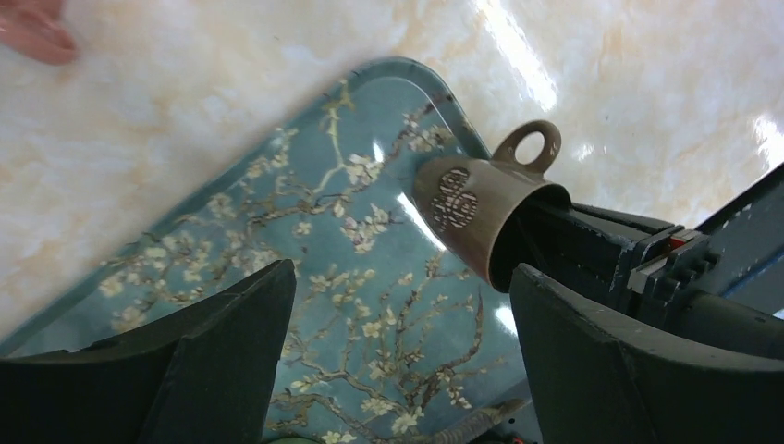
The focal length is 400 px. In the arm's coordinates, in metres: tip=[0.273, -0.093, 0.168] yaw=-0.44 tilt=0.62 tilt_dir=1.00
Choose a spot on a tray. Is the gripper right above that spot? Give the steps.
Tray: pixel (277, 231)
Where the gripper would land: (379, 196)
Offset right in the image ≈ -0.074 m
Offset up in the image ≈ -0.024 m
Image right, in the arm's axes = (cos(yaw), sin(yaw)) = (cos(-0.44), sin(-0.44)) = (0.905, -0.426)
Image up, in the arm's axes = (-sin(yaw), cos(yaw)) = (0.426, 0.905)
Move = offset right × image right + offset up × image up = -0.074 × (0.905, -0.426) + (-0.024) × (0.426, 0.905) = (-0.077, 0.010) m
New position = tip + move = (0.273, -0.093) + (-0.077, 0.010) = (0.196, -0.083) m
Length of the move = √((-0.077)² + 0.010²) = 0.078 m
Lined up (within 0.02 m)? 0.078 ≥ 0.02, so no
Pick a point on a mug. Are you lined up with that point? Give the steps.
Mug: pixel (471, 217)
Where the gripper would land: (379, 196)
Offset right in the image ≈ 0.047 m
Offset up in the image ≈ 0.003 m
Image right, in the arm's axes = (cos(yaw), sin(yaw)) = (cos(-0.44), sin(-0.44)) = (0.905, -0.426)
Image up, in the arm's axes = (-sin(yaw), cos(yaw)) = (0.426, 0.905)
Move = offset right × image right + offset up × image up = 0.047 × (0.905, -0.426) + 0.003 × (0.426, 0.905) = (0.044, -0.017) m
New position = tip + move = (0.273, -0.093) + (0.044, -0.017) = (0.317, -0.110) m
Length of the move = √(0.044² + (-0.017)²) = 0.047 m
Lined up (within 0.02 m)? 0.047 ≥ 0.02, so no
